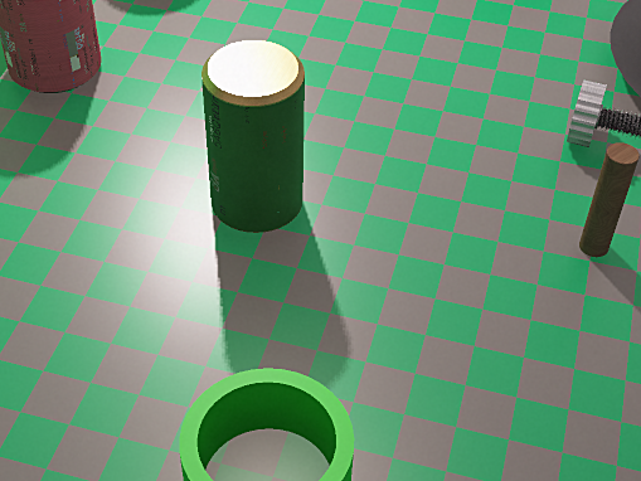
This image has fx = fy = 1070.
farther from camera: the can @ (255, 134) or the bolt @ (603, 118)?
Answer: The bolt
Tell me which of the cylinder @ (608, 199) and point (615, 27) sits nearer to the lens.
Answer: The cylinder @ (608, 199)
Report the depth value at point (243, 126).
Answer: 26.6 inches
Need the closer of point (224, 265) and point (516, 115) to the camera.
Answer: Point (224, 265)
Judge whether point (457, 166) lies more than 22 inches away from the camera. Yes or no?
Answer: Yes
What's the distance from my viewpoint to point (268, 166)?
Answer: 27.7 inches
how far apart the cylinder @ (608, 199) and point (268, 166)
Answer: 8.8 inches
Tell me the distance from the camera to point (289, 262).
Answer: 28.9 inches
